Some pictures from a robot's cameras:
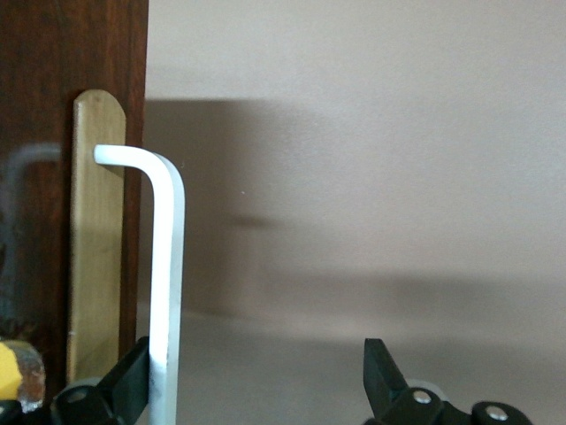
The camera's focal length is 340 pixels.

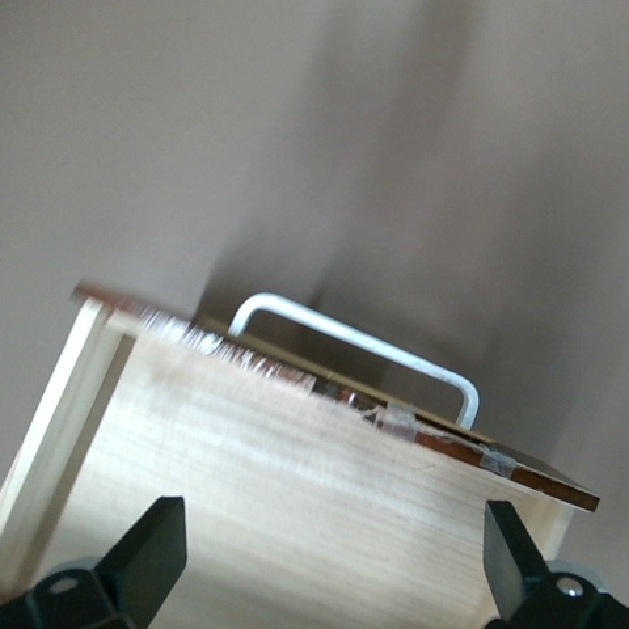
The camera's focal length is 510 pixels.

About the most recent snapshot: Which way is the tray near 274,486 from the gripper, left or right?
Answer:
left
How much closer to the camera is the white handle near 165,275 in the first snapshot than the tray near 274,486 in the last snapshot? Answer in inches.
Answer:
8.8 inches
